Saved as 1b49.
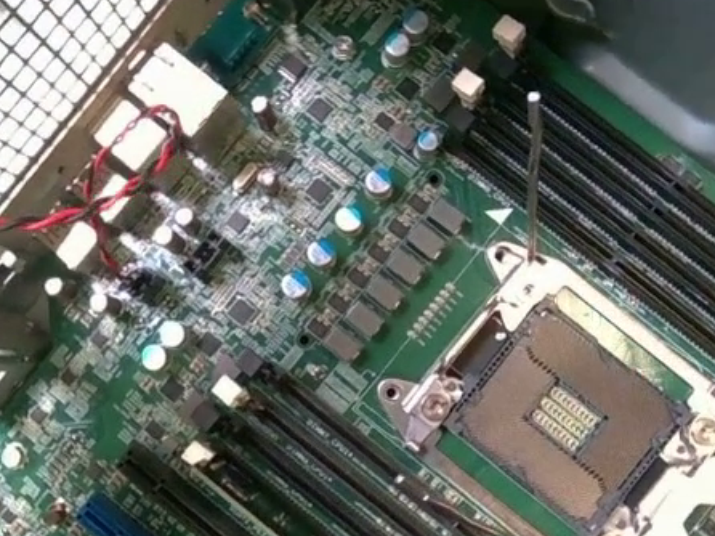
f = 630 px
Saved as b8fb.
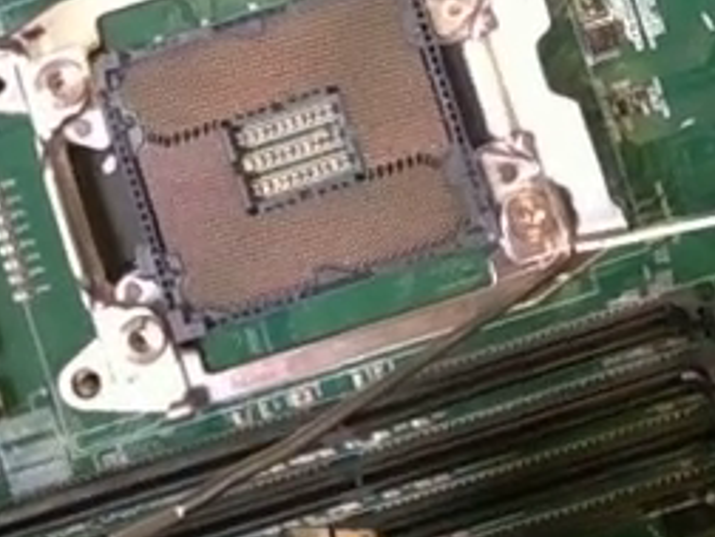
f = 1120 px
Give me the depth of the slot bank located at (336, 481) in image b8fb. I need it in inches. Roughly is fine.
8 inches.
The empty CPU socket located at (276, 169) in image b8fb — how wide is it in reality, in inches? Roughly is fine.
2 inches.
